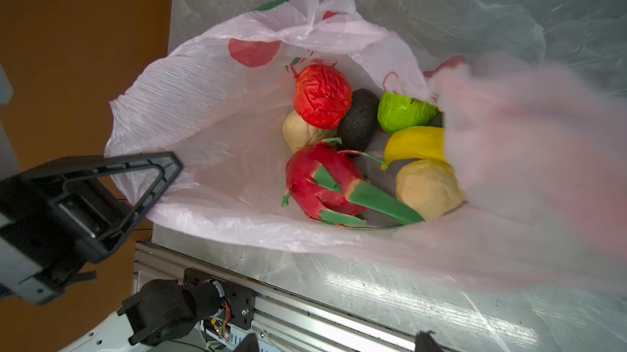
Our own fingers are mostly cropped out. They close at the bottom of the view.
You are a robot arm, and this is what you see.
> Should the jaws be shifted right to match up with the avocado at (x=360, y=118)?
yep
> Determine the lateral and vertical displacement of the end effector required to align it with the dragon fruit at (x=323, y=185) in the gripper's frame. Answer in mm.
Go 14 millimeters to the left and 21 millimeters down.
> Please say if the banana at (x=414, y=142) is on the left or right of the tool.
The answer is right.
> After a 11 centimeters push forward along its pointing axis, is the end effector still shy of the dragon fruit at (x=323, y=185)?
yep
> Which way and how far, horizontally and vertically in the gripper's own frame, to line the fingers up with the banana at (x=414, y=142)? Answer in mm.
To center the banana at (x=414, y=142) on the tool axis, the gripper moves 92 millimeters to the right and 25 millimeters up.
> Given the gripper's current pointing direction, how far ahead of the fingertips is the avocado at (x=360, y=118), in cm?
26.3 centimeters more.
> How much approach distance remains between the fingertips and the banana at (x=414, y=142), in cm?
21.7 centimeters forward.
